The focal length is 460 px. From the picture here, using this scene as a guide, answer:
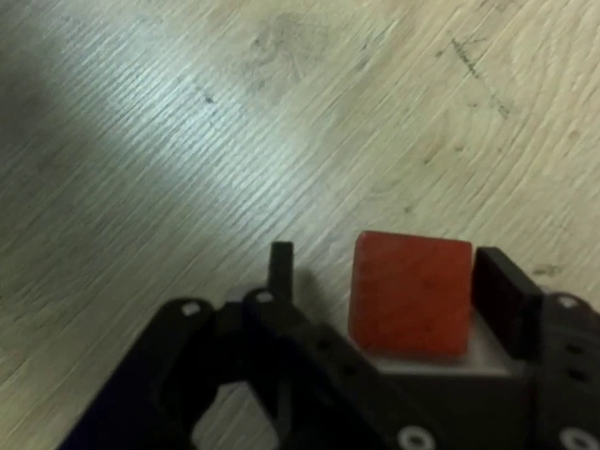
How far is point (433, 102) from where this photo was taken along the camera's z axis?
0.684 feet

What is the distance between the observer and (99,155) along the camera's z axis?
211 millimetres

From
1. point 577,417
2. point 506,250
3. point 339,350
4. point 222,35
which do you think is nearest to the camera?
point 577,417

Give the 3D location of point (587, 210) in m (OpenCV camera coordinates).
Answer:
(0.122, -0.006, 0.198)

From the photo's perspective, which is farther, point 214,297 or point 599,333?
point 214,297

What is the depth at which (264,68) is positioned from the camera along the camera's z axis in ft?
0.704

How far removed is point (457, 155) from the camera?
0.669ft

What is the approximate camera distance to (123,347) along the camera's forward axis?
0.196 meters

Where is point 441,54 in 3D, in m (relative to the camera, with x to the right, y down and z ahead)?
(0.065, -0.078, 0.212)

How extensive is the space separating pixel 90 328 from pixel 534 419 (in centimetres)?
17.8

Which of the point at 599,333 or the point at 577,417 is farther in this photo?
the point at 599,333

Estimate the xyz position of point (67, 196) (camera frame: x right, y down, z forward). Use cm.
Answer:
(-10.7, -1.3, 20.8)

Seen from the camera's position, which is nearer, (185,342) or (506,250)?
(185,342)

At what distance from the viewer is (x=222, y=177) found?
20.7 cm

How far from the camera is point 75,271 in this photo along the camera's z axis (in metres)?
0.202

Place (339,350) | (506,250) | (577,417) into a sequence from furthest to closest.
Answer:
(506,250), (339,350), (577,417)

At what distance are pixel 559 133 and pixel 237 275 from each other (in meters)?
0.154

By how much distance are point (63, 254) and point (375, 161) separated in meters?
0.146

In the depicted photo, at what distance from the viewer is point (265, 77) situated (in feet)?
0.702

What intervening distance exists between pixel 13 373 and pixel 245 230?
11.8 cm

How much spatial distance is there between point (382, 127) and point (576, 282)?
4.09 inches

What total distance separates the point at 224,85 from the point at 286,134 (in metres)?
0.038

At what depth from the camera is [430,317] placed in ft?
0.560
